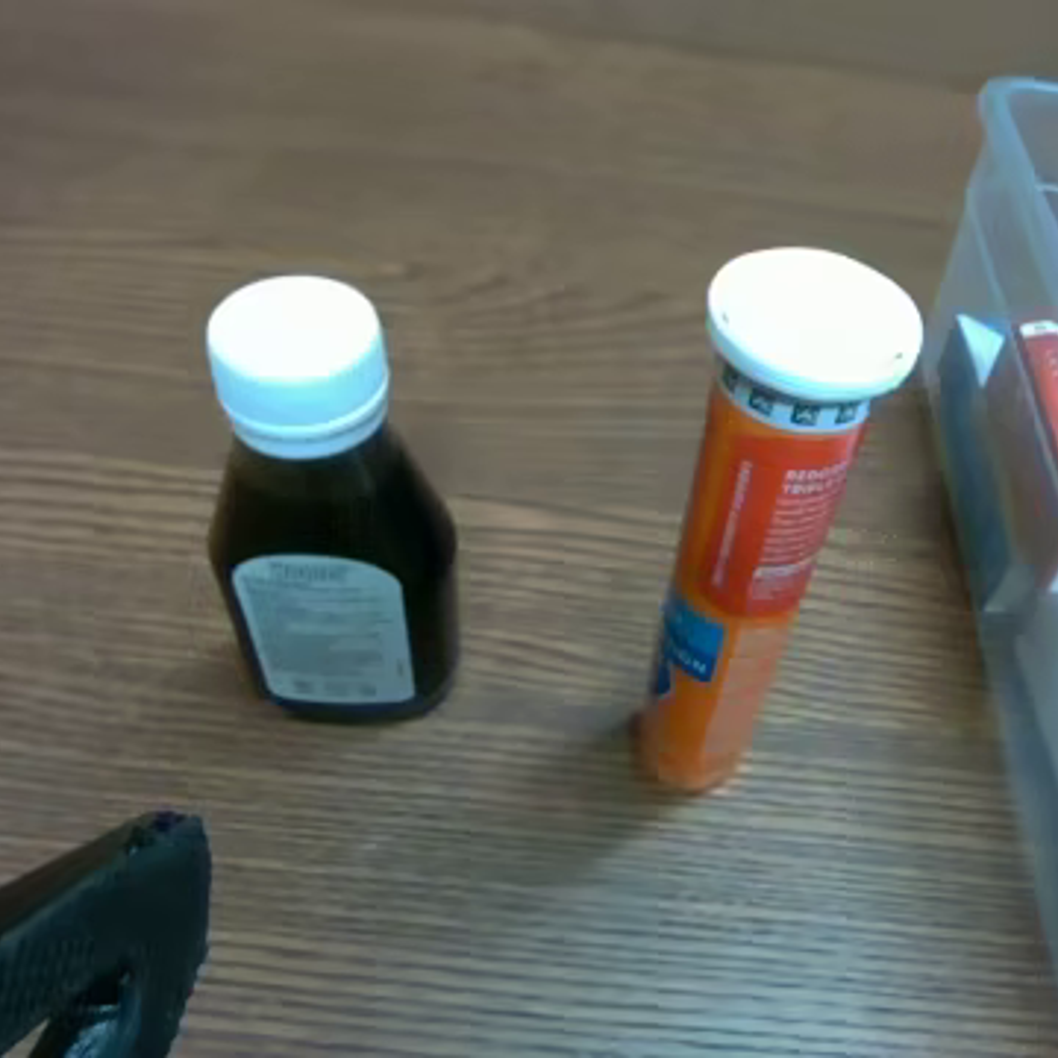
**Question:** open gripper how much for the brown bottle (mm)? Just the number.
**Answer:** 42

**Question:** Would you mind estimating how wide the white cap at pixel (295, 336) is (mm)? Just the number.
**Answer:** 29

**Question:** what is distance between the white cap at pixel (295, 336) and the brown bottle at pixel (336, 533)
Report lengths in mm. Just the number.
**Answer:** 40

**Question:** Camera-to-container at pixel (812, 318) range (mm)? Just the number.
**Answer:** 146

